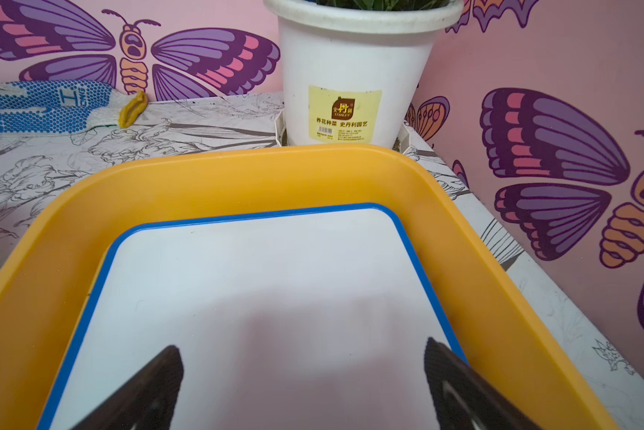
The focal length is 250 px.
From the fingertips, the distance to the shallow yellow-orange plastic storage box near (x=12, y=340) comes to 13.7 cm.
